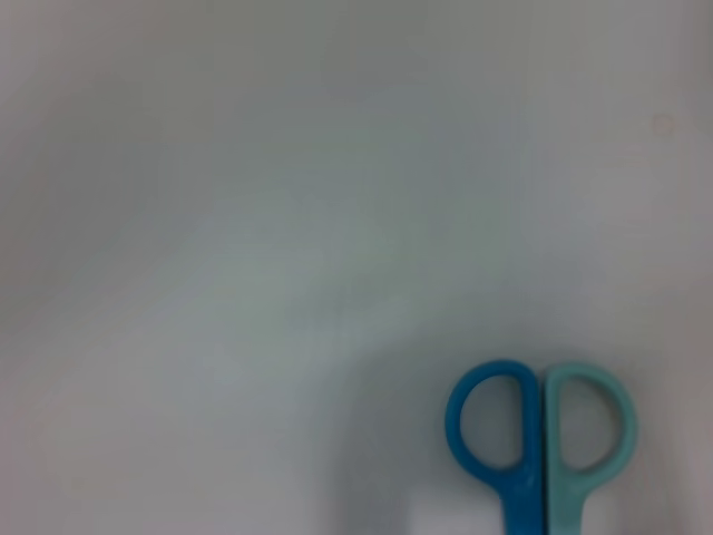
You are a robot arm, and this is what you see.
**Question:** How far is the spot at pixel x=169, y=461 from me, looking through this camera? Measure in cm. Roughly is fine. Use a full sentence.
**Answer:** The estimated depth of the spot at pixel x=169, y=461 from the camera is 19 centimeters.

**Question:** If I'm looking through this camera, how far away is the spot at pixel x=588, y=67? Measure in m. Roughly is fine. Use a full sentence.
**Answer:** Measured from the camera, the spot at pixel x=588, y=67 is 0.20 meters away.

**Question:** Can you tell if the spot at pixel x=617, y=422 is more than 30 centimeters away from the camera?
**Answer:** no

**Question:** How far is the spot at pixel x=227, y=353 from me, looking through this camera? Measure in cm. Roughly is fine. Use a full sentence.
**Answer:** The range from the camera to the spot at pixel x=227, y=353 is 20 centimeters.

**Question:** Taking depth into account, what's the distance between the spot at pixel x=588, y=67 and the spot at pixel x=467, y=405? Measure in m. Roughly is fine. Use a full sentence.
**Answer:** The distance separating the spot at pixel x=588, y=67 and the spot at pixel x=467, y=405 is roughly 0.11 meters.

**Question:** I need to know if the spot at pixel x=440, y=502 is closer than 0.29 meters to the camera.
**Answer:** yes

